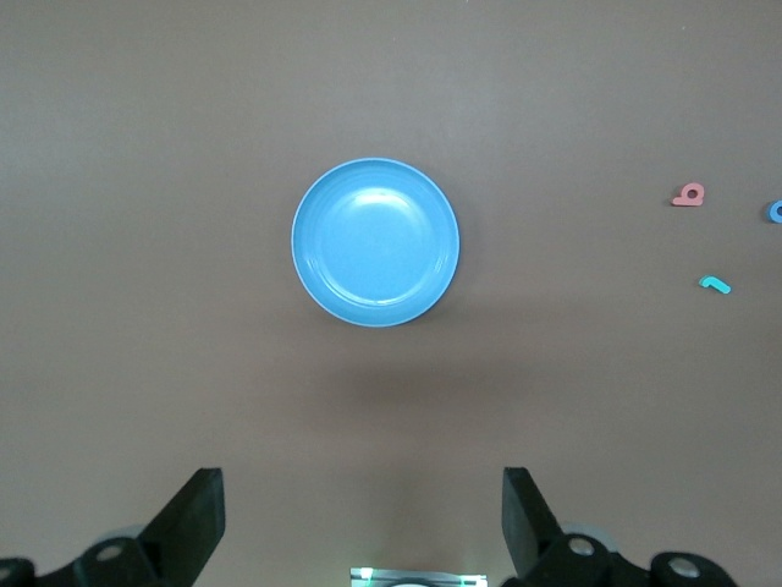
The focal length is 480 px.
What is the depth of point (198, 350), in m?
0.627
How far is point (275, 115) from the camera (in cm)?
55.6
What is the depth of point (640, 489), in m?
0.616
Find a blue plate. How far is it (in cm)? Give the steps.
Position in the image: (375, 231)
Opposite edges: (375, 158), (375, 325)
Size in the image = 325 - 158 = 167 px
Real size ≈ 19.6 cm
Distance = focal length * real size / size in the image = 480 * 19.6 / 167 = 56.3 cm
